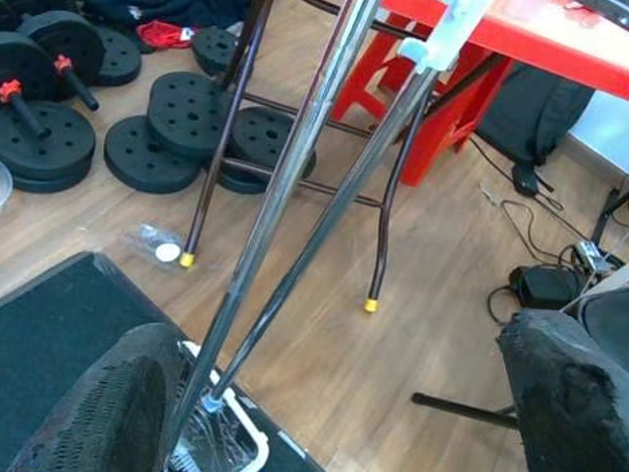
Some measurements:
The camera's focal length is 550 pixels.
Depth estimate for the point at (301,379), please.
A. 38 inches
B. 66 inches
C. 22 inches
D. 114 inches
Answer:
A
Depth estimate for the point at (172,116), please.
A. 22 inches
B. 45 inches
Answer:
B
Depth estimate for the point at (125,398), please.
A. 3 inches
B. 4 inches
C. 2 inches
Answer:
A
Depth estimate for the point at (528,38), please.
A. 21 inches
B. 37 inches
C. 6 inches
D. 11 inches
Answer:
A
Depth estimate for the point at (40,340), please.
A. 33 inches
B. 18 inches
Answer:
A
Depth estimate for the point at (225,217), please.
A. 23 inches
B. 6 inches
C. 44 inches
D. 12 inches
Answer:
C
